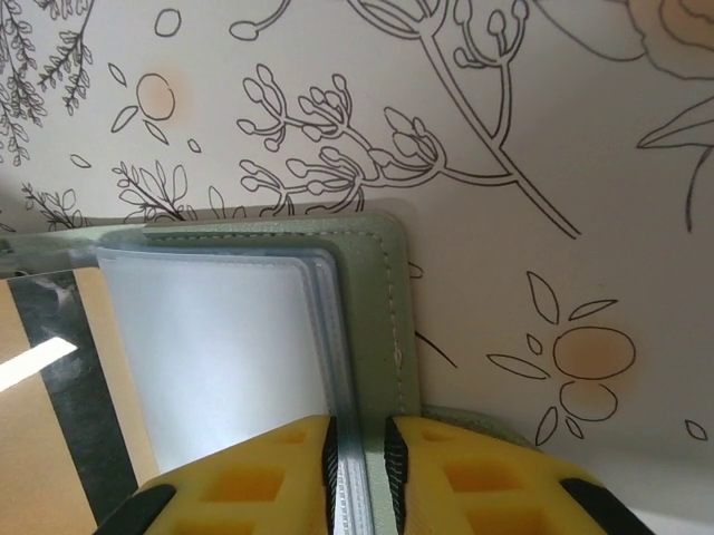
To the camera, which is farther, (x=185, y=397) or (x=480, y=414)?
(x=185, y=397)

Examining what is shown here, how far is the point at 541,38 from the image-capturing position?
0.06m

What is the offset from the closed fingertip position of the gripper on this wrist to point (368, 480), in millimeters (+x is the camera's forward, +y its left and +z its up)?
(5, -1, -13)

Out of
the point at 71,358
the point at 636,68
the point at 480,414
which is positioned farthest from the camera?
the point at 71,358

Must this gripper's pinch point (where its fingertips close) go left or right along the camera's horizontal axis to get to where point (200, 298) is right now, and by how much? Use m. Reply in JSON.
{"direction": "left", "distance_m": 0.036}

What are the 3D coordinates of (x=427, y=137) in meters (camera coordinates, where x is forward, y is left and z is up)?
(0.071, -0.011, 0.021)

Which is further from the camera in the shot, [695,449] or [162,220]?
[162,220]

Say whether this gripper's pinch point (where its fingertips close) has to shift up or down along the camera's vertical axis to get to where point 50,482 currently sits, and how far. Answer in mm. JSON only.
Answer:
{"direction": "down", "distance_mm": 20}

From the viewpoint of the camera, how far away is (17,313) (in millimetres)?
103

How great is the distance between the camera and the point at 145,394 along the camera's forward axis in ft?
0.37

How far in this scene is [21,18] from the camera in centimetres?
8.8

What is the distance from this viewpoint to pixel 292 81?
74mm

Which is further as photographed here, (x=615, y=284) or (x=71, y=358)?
(x=71, y=358)

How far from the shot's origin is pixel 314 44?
0.07 meters

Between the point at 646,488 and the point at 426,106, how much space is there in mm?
81

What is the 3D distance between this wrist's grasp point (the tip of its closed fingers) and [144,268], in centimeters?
6.1

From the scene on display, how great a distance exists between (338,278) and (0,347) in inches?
3.27

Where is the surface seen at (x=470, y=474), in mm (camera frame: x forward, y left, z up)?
(71, -18, -34)

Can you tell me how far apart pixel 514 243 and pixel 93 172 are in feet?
0.30

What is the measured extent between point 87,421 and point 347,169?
0.10 meters

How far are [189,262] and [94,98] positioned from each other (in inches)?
1.55

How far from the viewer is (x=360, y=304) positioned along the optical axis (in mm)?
83

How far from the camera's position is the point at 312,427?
0.08m

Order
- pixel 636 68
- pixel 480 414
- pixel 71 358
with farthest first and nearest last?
pixel 71 358 → pixel 480 414 → pixel 636 68

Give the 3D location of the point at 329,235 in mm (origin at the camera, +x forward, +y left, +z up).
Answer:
(81, 6, 6)

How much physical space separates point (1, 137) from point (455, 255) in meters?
0.11

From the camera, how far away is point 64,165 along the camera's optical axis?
9.9 centimetres
